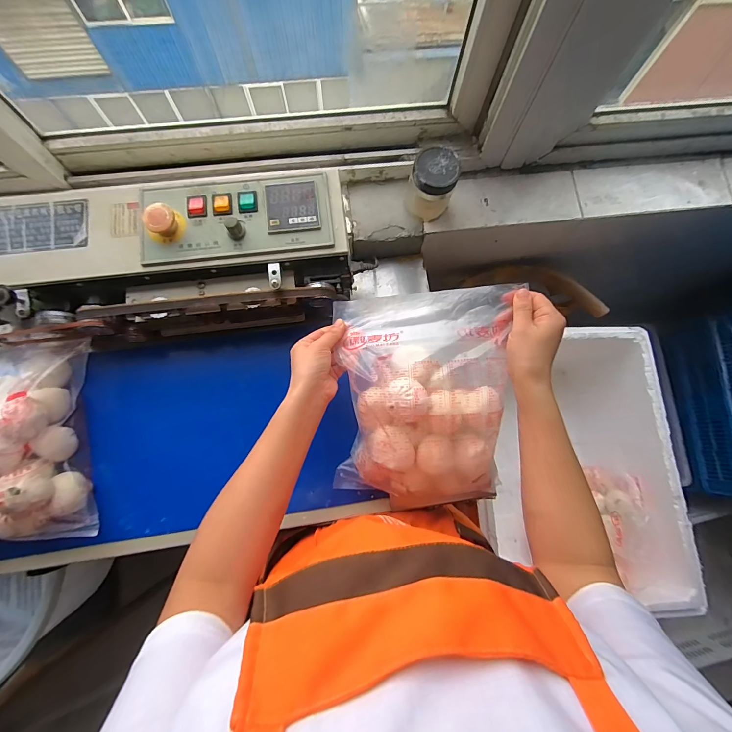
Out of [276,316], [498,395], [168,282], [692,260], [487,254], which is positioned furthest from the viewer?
[692,260]

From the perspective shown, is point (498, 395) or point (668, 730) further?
point (498, 395)

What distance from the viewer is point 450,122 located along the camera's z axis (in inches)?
25.40

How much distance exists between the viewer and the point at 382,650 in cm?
20.4

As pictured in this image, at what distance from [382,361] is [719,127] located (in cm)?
81.9

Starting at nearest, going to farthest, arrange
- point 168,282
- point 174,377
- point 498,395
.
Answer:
point 498,395 → point 168,282 → point 174,377

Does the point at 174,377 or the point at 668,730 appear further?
the point at 174,377

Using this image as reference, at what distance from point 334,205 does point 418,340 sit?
218 millimetres

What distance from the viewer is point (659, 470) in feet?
2.39

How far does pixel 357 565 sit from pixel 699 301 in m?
1.39

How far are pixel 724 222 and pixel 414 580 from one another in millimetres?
1294

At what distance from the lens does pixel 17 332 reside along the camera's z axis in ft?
1.64

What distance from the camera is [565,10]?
17.10 inches

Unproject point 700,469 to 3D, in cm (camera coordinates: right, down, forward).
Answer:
(111.0, 34.4, 114.4)

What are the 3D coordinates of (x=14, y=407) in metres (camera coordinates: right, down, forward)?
(-0.435, 0.051, 0.427)

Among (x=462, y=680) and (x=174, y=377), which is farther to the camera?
(x=174, y=377)

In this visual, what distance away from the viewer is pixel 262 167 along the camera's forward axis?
26.01 inches

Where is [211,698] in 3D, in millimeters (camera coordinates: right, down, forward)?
(-91, 197, 204)

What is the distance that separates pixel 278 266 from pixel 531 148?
55.2 cm

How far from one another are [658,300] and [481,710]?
1.45 m

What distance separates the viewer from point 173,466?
0.58m

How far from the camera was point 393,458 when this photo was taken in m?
0.42

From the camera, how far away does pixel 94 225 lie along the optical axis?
0.45 metres
